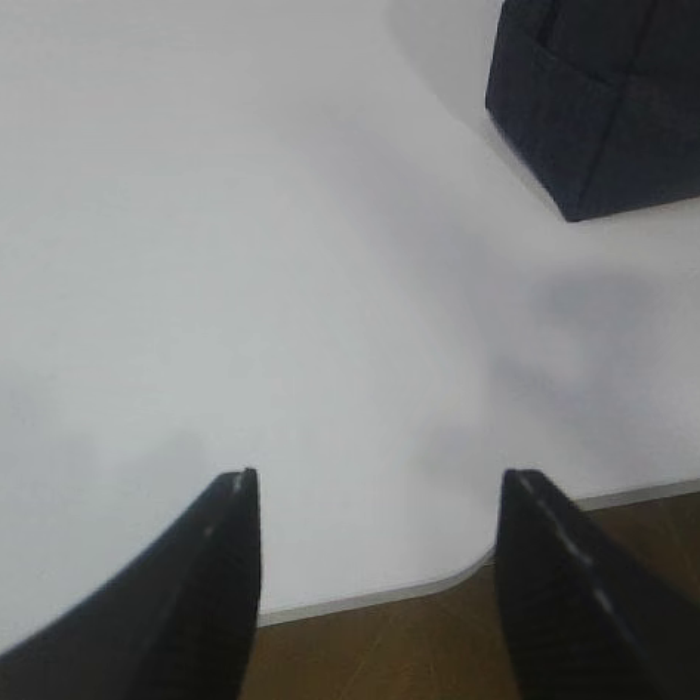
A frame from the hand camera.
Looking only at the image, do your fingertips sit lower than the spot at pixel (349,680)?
no
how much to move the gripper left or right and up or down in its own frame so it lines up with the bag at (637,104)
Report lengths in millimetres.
143 mm to the right, 48 mm up
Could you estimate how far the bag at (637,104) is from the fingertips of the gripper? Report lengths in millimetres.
354 mm
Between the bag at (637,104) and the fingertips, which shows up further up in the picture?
the bag at (637,104)
